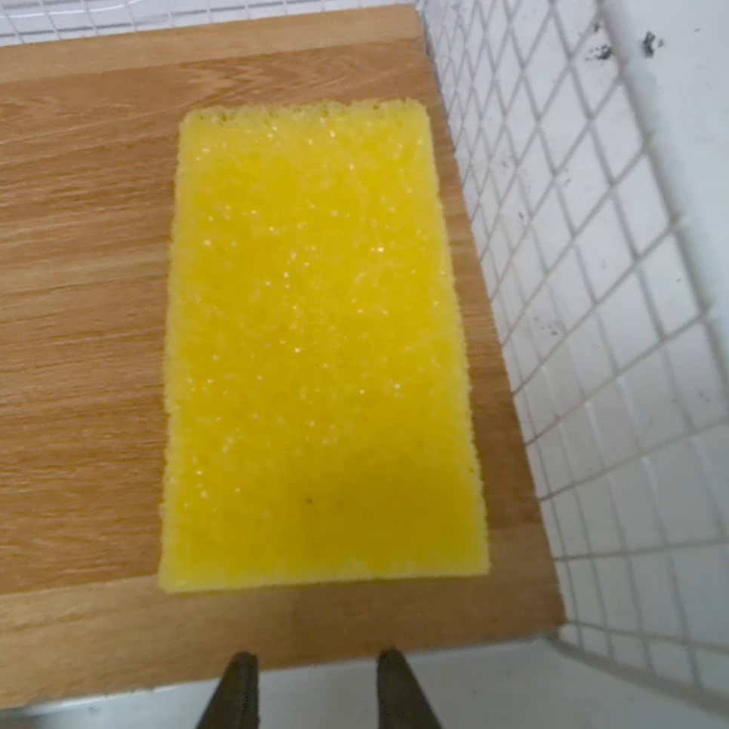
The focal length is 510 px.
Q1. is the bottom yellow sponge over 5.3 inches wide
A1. no

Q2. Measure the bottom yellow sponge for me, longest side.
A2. approx. 4.5 inches

